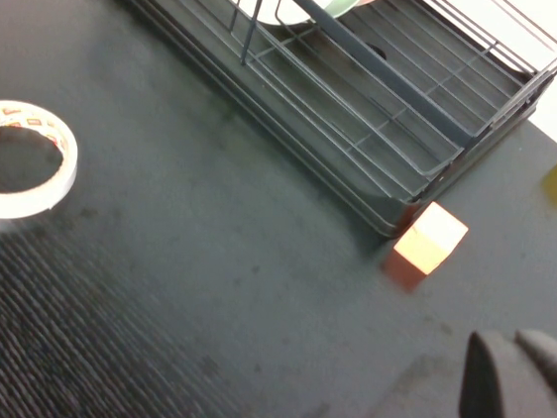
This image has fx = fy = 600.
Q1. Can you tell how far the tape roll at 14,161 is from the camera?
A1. About 44.1 cm.

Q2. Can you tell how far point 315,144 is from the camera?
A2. About 52.4 cm.

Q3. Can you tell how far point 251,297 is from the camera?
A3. About 43.6 cm.

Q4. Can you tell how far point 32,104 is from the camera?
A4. About 47.5 cm.

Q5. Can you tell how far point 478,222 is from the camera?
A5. About 55.1 cm.

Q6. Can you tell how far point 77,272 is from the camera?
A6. About 40.7 cm.

